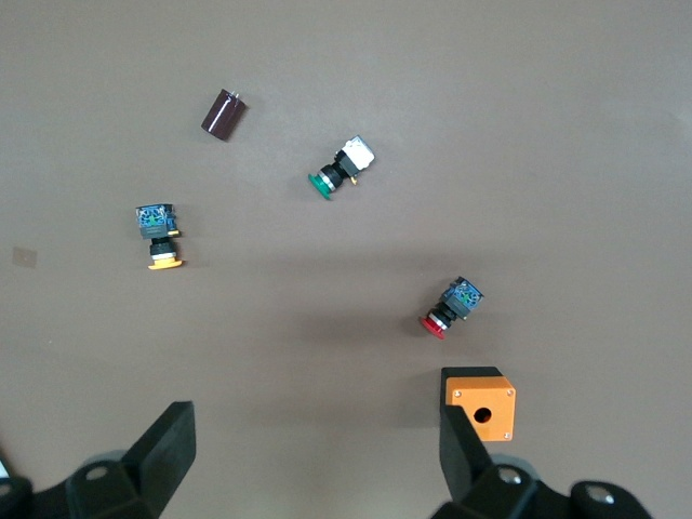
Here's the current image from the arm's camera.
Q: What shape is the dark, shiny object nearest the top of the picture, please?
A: It is shaped like a short cylinder.
Q: What's the range from the camera to the yellow button seen at 159,233? Round it.
A: 50 cm
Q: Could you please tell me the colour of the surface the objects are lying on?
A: The surface is a greyish beige.
Q: i need the depth for the point at 430,160
Round it.
A: 51 cm
Q: What's the z-distance of the point at 208,335 from the camera? Round it.
A: 56 cm
Q: Distance from the yellow button seen at 159,233 to the point at 430,160? Round it.
A: 34 cm
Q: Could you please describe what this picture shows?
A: Several small components, including some that look like push-button switches, and a dark cylinder lie spread out on a plain surface, with dark gripper parts visible along the bottom edge.
